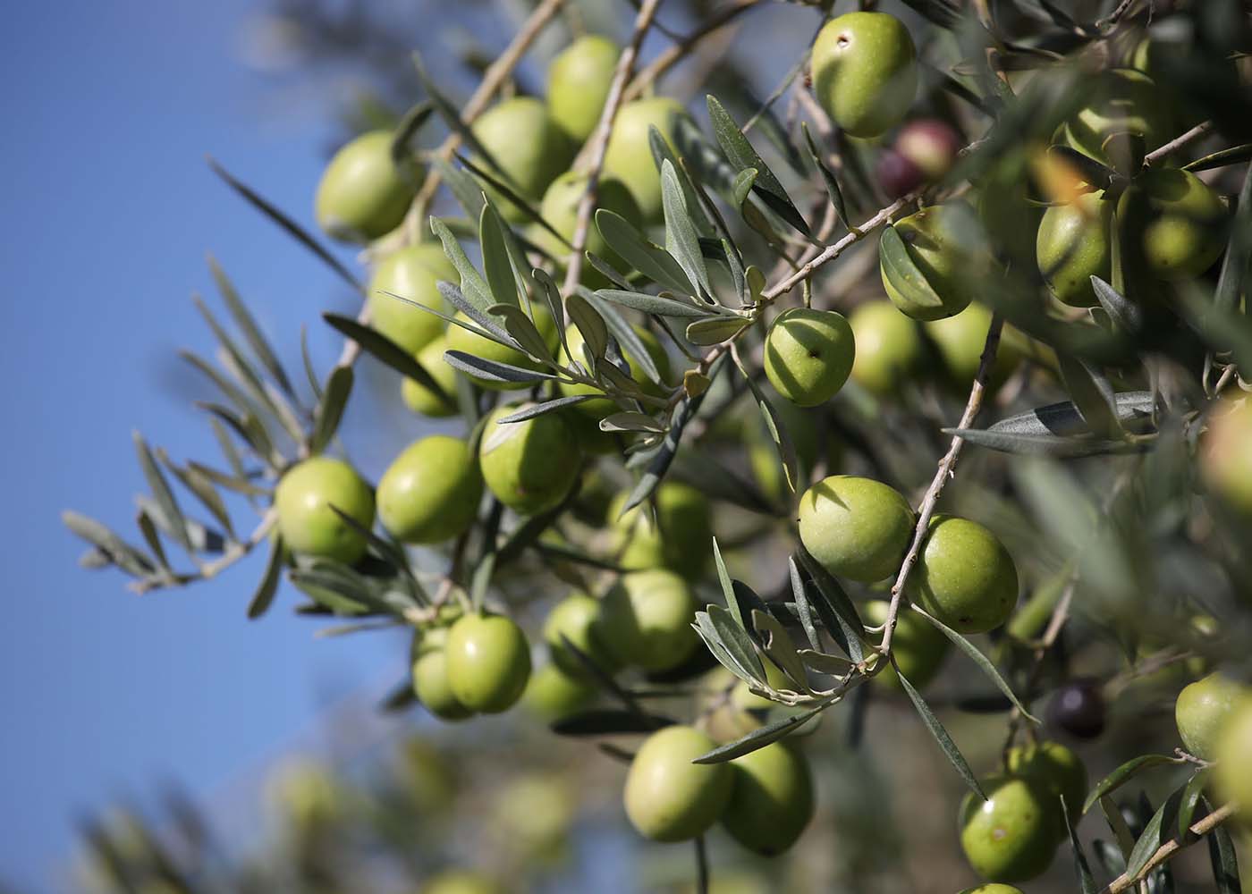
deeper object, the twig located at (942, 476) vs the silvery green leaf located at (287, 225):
silvery green leaf
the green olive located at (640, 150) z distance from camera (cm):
34.6
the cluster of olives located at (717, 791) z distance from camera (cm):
32.6
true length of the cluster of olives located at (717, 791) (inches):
1.6
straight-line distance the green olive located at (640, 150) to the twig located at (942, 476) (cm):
12.0
